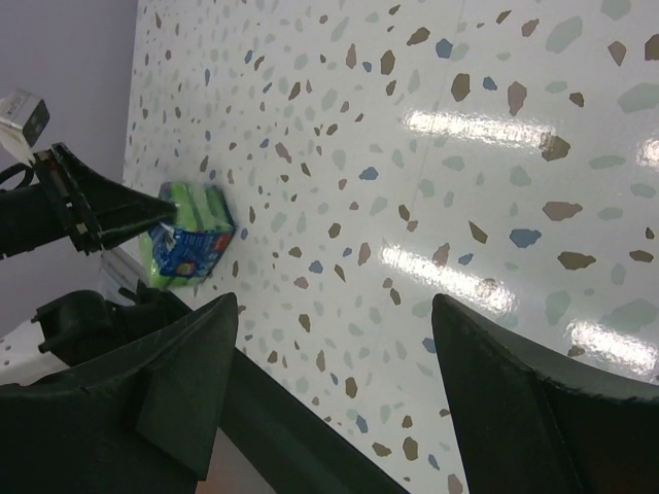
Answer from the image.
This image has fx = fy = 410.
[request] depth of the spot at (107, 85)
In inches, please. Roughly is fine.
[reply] 27 inches
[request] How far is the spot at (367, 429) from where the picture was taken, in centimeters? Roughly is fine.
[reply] 35 centimeters
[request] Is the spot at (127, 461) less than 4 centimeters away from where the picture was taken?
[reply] no
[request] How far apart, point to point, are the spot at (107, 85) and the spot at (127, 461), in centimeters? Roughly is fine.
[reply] 79 centimeters
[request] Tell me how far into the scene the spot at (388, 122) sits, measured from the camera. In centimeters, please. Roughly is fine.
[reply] 32 centimeters
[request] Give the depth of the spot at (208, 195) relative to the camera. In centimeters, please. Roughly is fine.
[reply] 47 centimeters
